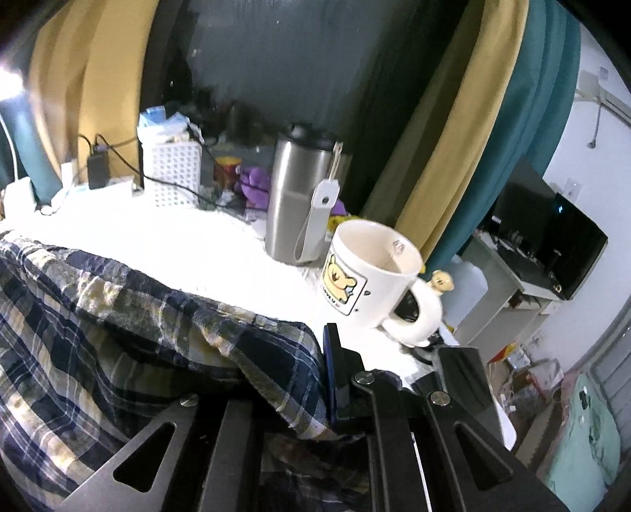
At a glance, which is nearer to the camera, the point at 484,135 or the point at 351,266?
the point at 351,266

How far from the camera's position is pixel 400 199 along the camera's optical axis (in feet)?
1.895

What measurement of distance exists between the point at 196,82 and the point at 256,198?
11.43 inches

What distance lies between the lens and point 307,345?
0.096 meters

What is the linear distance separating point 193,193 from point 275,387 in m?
0.365

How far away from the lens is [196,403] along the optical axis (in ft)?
0.205

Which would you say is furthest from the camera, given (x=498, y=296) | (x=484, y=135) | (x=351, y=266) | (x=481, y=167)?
(x=498, y=296)

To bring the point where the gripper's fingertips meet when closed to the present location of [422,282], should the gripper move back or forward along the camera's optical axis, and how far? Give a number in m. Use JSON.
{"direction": "forward", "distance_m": 0.089}

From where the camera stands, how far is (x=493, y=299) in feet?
2.367

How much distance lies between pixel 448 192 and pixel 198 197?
50.1cm

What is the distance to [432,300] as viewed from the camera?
21.0 cm

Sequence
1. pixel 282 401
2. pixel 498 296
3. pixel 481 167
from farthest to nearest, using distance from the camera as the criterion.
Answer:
pixel 498 296
pixel 481 167
pixel 282 401

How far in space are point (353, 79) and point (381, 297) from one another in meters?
0.521

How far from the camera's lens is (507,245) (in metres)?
0.853

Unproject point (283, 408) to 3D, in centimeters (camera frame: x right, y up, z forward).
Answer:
(-0.9, -4.4, 6.6)

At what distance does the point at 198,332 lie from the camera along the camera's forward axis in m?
0.078

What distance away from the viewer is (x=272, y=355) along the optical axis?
7.9 centimetres

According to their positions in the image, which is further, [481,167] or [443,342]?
[481,167]

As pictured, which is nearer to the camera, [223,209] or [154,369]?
[154,369]

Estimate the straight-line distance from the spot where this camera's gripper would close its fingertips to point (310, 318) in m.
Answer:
0.126

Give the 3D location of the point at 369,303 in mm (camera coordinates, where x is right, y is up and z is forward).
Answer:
(54, -35, 234)

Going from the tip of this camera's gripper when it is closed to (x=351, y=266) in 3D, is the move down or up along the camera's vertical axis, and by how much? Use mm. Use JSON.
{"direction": "up", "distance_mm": 37}

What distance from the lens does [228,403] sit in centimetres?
6.5

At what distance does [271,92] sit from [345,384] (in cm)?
53.7

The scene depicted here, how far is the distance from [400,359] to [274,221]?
21.2 centimetres

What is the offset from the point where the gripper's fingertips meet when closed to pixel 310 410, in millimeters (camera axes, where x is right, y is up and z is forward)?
(-2, -9, -61)

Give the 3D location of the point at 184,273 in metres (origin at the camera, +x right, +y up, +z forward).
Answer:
(-0.150, -0.007, 0.253)
